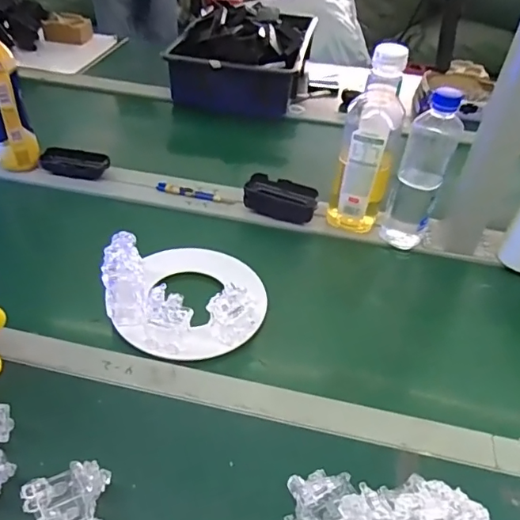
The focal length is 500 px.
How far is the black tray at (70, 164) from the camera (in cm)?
81.7
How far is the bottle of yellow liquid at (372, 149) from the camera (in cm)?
67.5
